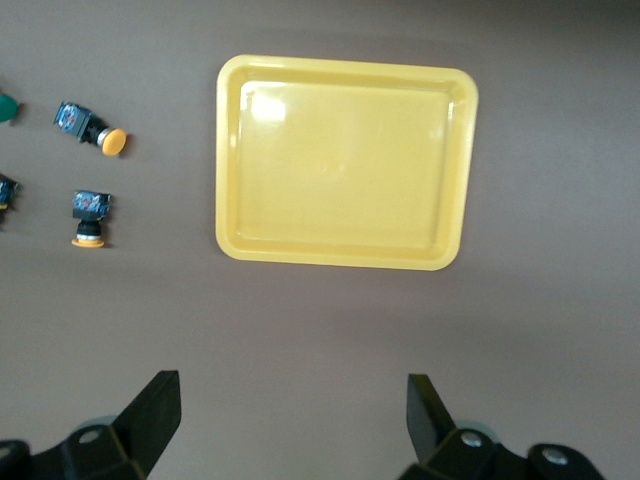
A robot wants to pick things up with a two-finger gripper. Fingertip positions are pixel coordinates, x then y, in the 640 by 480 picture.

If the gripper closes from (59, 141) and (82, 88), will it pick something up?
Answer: Yes

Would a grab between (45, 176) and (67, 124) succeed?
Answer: No

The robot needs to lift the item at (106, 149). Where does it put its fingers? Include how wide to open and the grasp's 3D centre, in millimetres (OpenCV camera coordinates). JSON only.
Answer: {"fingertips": [[87, 150], [105, 110]], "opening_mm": 60, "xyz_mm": [-307, -150, 520]}

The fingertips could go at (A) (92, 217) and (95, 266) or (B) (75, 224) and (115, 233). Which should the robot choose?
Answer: B

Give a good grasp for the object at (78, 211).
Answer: [[70, 215], [116, 229]]

